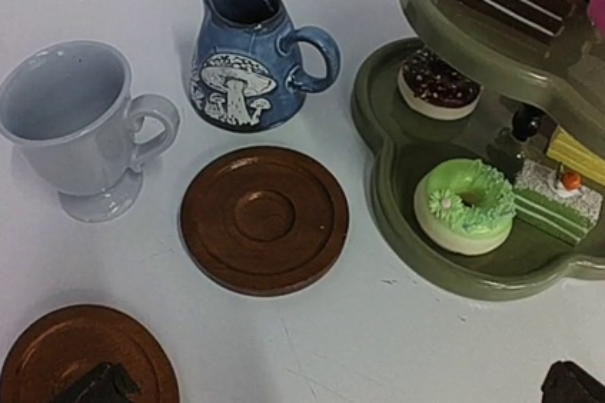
With x increasing to the right across the image, is the x-coordinate of the white mug greater than that of the green doughnut? Return JSON. -> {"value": "no"}
A guess about which side of the green doughnut the white mug is on turned out correct. Which side was guessed, right or left? Return JSON. -> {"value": "left"}
